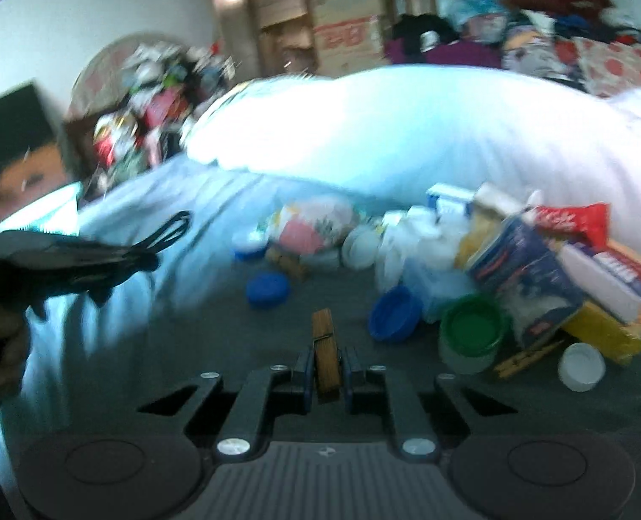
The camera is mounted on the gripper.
From the blue cap at pixel (395, 312), how far is the big white pillow at pixel (410, 132), in mm? A rough figure will do. Reply in plain English.
Answer:
It comes to 256 mm.
how far away is the blue packet at pixel (533, 276) from the green-lidded jar at pixel (473, 327)
Report lengths in mm. A rough figure will do. Reply in plain English.
Answer:
approx 49 mm
Please report how much more distance separates the camera from the dark blanket at pixel (197, 344) than from the blue packet at pixel (533, 276). Report lengths in mm. A rough figure will do. Reply in plain English.
Answer:
75 mm farther.
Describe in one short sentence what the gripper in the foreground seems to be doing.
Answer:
It is holding a wooden clothespin between its jaws over a bed with a pile of small items.
In three-dimensional space, how far apart are pixel (354, 20) and the white cap at pixel (581, 365), in mm? A rough figure will do. Reply in plain English.
Answer:
Roughly 1911 mm in a straight line.
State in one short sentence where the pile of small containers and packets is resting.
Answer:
The pile is on the bed, in front of a large pale pillow or bolster.
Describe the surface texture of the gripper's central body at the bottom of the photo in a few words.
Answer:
Ridged with fine parallel grooves
